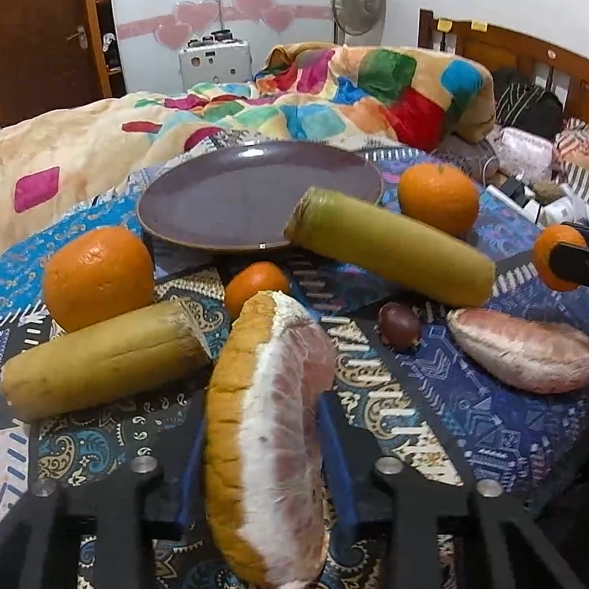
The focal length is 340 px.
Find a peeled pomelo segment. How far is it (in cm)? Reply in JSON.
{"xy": [525, 349], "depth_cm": 12.6}
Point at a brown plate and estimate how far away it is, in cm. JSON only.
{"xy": [256, 194], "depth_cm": 27.0}
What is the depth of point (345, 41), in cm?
151.7
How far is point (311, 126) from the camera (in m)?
0.556
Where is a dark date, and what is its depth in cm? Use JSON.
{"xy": [400, 325], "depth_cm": 15.4}
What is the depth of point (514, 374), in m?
0.127
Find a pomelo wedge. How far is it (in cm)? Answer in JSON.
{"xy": [267, 445], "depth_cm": 9.0}
